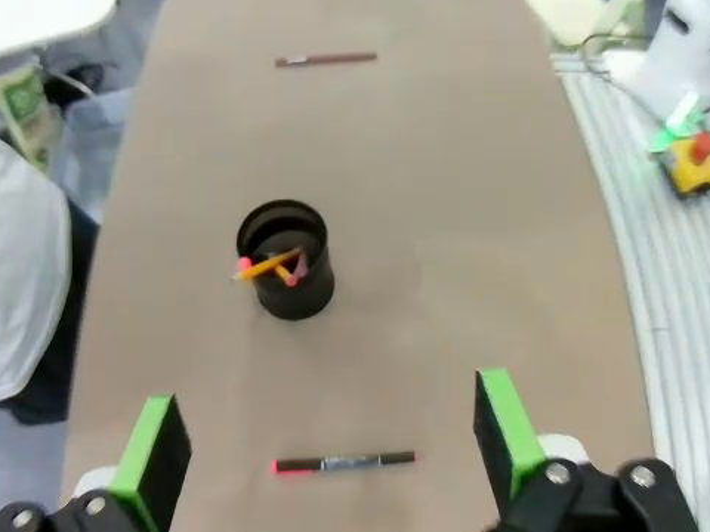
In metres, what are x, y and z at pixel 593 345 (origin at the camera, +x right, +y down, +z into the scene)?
(0.250, 0.083, 0.520)

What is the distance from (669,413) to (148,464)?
0.69 metres

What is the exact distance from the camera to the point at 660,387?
0.62m

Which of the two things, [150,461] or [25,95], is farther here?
[25,95]

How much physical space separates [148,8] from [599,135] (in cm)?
229.8

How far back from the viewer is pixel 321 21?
2.452 feet

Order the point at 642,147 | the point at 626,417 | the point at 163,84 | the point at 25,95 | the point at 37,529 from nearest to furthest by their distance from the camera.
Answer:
the point at 37,529
the point at 626,417
the point at 163,84
the point at 642,147
the point at 25,95

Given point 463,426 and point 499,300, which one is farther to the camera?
point 499,300

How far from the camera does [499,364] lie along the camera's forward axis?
1.696 feet

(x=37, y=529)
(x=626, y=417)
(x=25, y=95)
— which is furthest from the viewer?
(x=25, y=95)

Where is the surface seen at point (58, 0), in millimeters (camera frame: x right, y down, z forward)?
(-569, -514, 836)

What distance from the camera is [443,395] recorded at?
0.51 meters

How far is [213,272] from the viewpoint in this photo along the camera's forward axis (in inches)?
22.39

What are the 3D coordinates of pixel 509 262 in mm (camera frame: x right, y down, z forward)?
(167, -3, 565)

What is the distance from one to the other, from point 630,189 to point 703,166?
128mm

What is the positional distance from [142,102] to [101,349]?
357 mm

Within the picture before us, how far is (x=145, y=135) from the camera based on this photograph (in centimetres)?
66.0

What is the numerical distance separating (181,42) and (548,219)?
587 millimetres

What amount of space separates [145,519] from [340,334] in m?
0.43

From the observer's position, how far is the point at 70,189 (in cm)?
167.7

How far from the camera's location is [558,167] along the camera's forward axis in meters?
0.62

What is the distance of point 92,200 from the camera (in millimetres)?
1730

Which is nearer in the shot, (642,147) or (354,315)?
(354,315)
